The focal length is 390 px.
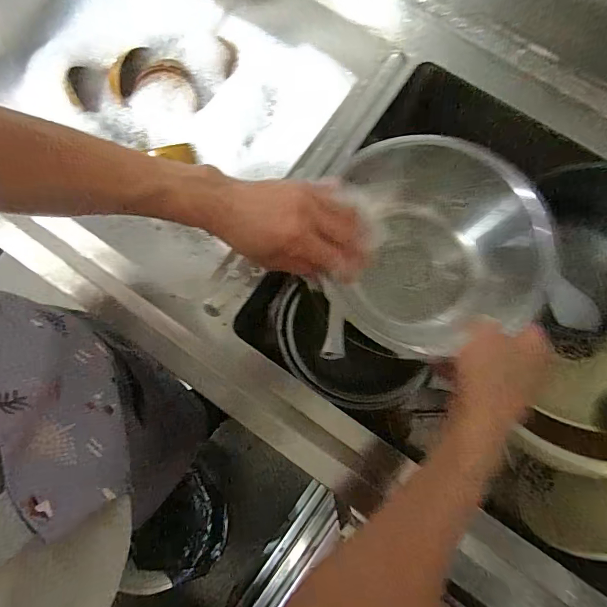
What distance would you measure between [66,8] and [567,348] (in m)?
0.91

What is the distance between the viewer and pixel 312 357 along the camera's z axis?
1.732 feet

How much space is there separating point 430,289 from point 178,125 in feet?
1.51

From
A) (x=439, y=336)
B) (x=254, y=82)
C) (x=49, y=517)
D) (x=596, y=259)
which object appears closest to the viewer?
(x=49, y=517)

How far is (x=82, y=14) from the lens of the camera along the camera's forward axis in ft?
2.11

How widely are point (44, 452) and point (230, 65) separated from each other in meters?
0.60

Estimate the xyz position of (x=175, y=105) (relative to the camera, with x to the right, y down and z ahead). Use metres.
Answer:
(-0.198, -0.306, 0.612)

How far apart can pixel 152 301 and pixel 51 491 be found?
9.59 inches

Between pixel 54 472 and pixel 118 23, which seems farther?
pixel 118 23

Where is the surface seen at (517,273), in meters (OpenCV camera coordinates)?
(0.226, -0.032, 0.418)

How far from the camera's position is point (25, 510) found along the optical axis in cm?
20.3

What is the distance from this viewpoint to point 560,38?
1.526 ft

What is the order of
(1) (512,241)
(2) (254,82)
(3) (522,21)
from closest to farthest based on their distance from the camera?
(1) (512,241)
(3) (522,21)
(2) (254,82)

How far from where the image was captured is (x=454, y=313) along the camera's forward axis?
0.42 meters

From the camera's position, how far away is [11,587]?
0.18 meters

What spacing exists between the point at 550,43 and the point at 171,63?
538 mm

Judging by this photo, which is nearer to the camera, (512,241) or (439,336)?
(512,241)

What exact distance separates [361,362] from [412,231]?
179 millimetres

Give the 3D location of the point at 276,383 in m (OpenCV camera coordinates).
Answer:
(-0.029, 0.087, 0.427)

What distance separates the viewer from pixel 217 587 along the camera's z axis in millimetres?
318

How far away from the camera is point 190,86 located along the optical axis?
622mm

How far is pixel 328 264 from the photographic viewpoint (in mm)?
346

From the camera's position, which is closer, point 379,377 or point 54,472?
point 54,472
